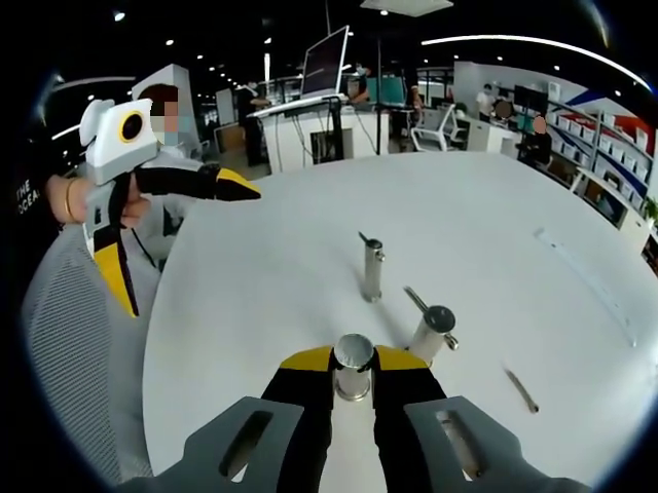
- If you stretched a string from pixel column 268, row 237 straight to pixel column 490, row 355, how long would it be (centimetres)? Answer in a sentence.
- The direct distance between pixel column 268, row 237 and pixel column 490, row 355 works out to 29.0 cm.
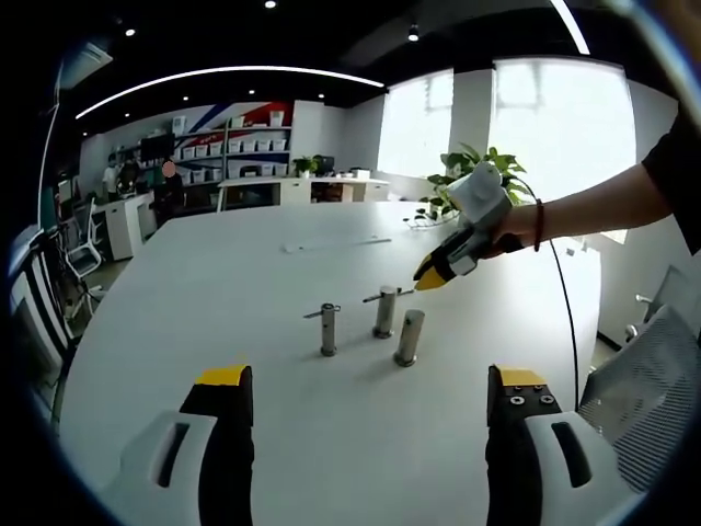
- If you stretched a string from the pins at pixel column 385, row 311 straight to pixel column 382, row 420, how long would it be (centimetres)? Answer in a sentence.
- The direct distance between the pins at pixel column 385, row 311 and pixel column 382, row 420 works out to 12.6 cm.
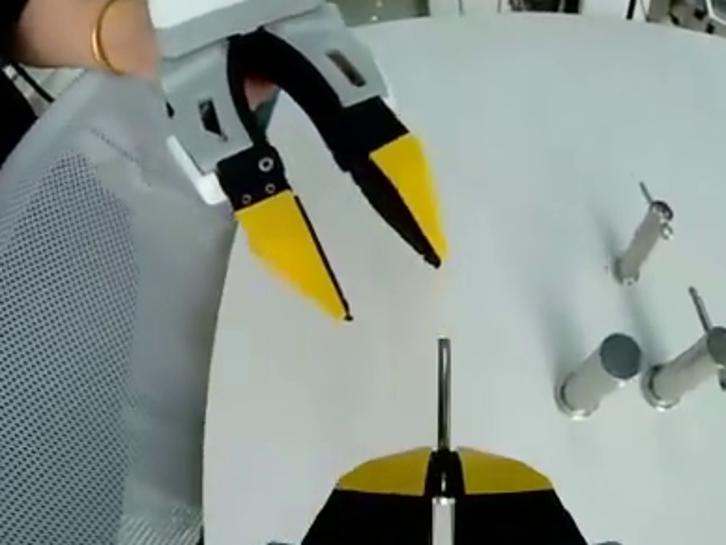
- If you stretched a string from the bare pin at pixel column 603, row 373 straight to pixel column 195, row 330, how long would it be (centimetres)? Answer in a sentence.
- The direct distance between the bare pin at pixel column 603, row 373 and pixel column 195, row 330 works out to 27.6 cm.
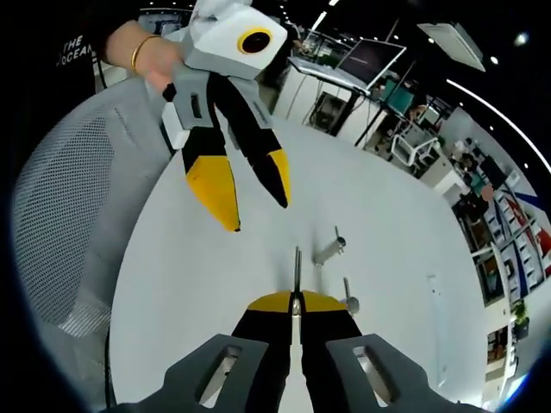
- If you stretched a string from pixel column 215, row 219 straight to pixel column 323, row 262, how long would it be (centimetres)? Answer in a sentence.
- The direct distance between pixel column 215, row 219 and pixel column 323, row 262 works out to 15.9 cm.
